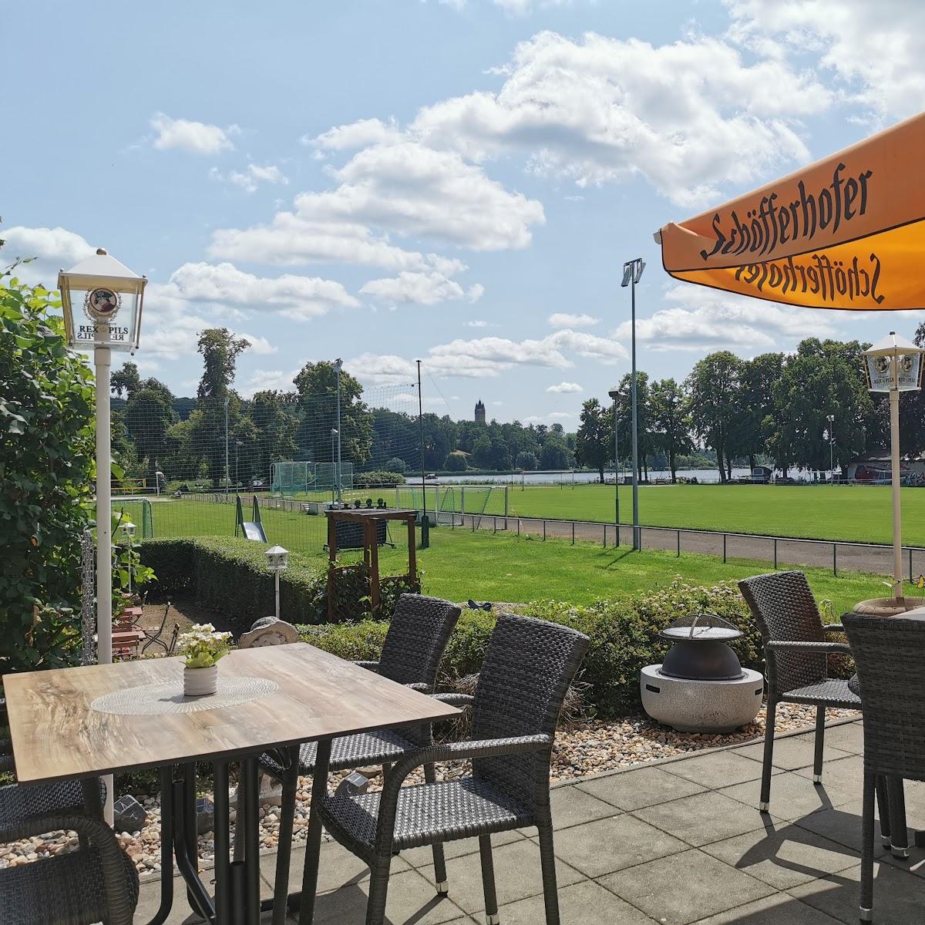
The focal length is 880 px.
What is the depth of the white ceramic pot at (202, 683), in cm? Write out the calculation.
Opposite edges: (183, 680), (217, 680)
True span ≈ 10.8 cm
Span in pixels = 217 - 183 = 34 px
Distance = focal length · true span / span in pixels = 880 · 10.8 / 34 = 279.5 cm
